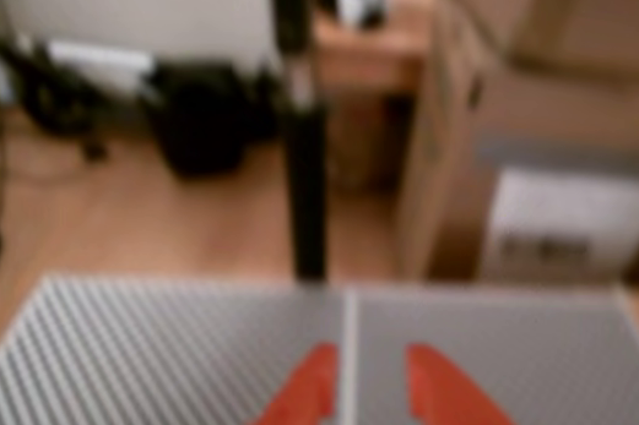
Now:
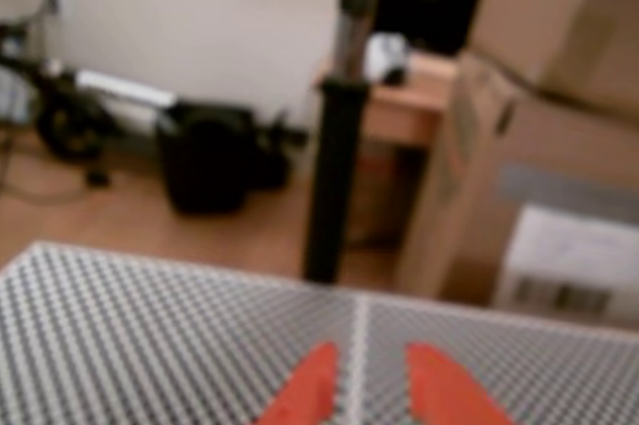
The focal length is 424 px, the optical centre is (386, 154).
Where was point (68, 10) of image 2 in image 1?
out of view
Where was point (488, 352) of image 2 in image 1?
[466, 332]
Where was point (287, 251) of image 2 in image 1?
hidden
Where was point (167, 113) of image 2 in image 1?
[149, 81]
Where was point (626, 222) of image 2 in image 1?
[602, 176]
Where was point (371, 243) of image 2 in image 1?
[370, 186]
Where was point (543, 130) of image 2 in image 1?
[515, 102]
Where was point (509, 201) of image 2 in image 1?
[487, 169]
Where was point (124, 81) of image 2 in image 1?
[98, 48]
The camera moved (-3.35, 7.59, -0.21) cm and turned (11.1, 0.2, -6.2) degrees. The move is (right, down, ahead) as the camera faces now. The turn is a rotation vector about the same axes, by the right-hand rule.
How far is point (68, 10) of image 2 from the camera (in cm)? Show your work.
Same point in image 1: out of view, so can't triangulate
Estimated depth ≈ 136.5 cm
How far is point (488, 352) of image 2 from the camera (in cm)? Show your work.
Same point in image 1: (466, 332)
Lens distortion: small
Without the rotation = (466, 332) rotated by (-11.1, -0.2, 6.2) degrees = (447, 447)
Disparity in y = 447 - 352 = 95 px
Pixels from centre = 447 - 154 = 293 px
Depth = (focal length · move down - pixels from centre · move ahead) / disparity = (424 · 7.59 - 293 · (-0.21)) / 95 = (3218.16 - (-61.53)) / 95 = 3279.69 / 95 = 34.5 cm
